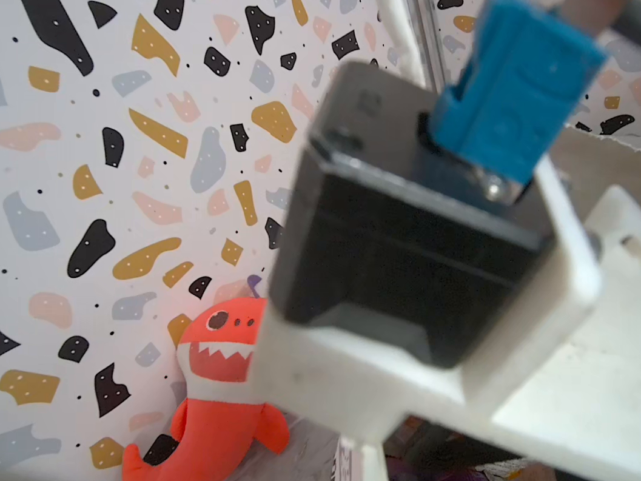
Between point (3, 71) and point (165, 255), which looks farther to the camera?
point (165, 255)

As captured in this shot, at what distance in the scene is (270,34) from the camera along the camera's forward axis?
0.497m

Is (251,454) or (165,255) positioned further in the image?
(165,255)

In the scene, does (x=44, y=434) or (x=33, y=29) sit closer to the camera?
(x=33, y=29)

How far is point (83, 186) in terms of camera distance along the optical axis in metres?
0.392

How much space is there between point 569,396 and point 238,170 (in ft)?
1.508

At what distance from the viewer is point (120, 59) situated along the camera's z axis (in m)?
0.400

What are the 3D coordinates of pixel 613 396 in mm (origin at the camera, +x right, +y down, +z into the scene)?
(49, 25, 59)

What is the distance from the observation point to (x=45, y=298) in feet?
1.250

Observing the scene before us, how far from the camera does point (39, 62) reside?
363mm

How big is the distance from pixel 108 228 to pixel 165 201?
0.055 metres

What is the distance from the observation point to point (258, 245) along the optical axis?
0.519 m

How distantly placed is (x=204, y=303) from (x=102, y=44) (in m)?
0.240

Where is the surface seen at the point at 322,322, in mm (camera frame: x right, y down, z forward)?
(1, 10, 53)

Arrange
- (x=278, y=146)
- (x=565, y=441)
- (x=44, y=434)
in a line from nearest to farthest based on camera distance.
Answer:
(x=565, y=441)
(x=44, y=434)
(x=278, y=146)

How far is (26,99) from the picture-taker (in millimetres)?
361

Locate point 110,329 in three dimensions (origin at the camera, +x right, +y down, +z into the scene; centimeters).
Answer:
(-18.8, 7.9, 41.7)

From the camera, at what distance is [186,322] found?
0.468m

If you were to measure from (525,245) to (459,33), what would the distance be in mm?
723

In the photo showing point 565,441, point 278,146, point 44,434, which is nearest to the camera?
point 565,441

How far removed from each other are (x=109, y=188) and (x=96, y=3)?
13.8 cm

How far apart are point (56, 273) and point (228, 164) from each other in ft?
0.602

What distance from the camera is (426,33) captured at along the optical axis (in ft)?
2.209
